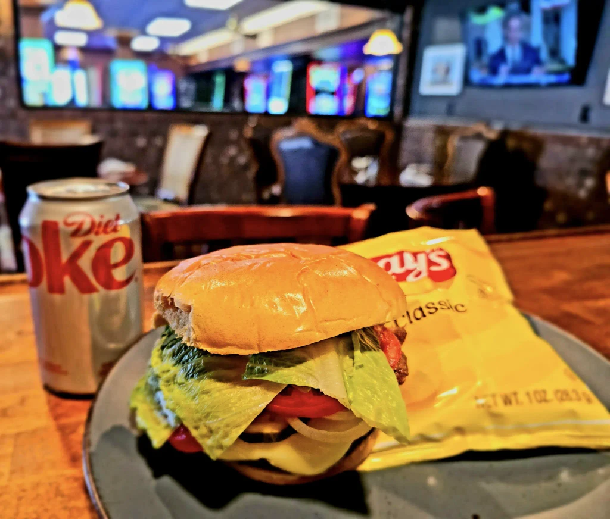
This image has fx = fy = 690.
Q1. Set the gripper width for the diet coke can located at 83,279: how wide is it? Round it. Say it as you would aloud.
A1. six centimetres

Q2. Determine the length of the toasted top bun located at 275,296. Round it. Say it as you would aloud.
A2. twelve centimetres

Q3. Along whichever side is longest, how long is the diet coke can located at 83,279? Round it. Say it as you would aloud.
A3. eleven centimetres

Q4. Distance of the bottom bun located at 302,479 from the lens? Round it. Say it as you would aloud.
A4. thirty-three centimetres

